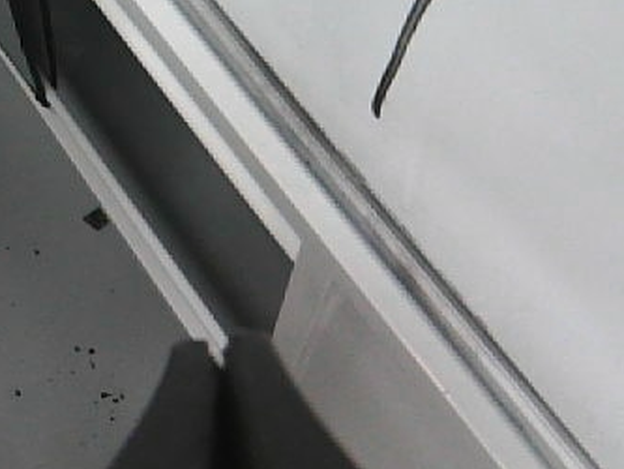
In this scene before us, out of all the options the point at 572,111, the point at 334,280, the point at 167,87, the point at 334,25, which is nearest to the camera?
the point at 572,111

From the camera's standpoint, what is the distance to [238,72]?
0.326m

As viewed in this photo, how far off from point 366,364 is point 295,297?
5.0cm

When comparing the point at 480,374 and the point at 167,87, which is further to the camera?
the point at 167,87

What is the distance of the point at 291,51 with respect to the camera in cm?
29.0

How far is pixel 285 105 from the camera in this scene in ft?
1.029

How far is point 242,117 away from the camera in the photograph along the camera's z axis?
14.17 inches

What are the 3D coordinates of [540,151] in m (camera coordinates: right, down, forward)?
(0.051, -0.019, 0.213)

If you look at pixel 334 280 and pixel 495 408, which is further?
pixel 334 280

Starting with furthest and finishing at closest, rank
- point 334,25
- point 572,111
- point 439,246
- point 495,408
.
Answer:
point 495,408, point 439,246, point 334,25, point 572,111

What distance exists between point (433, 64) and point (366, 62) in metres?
0.031

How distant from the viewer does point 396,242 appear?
0.299 m

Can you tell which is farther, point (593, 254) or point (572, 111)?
point (593, 254)

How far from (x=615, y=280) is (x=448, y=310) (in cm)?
8.2

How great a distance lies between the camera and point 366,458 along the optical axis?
47.2 centimetres

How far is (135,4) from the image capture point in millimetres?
385

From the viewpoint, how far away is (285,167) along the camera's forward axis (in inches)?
13.90

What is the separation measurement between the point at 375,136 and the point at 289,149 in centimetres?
8.0

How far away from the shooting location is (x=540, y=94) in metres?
0.202

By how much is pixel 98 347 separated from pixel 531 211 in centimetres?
97.1

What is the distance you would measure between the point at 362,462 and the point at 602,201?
30.2cm

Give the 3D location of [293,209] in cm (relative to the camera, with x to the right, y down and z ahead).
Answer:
(-0.7, -1.0, 35.8)

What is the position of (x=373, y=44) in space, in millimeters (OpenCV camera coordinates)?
(17, -51, 247)
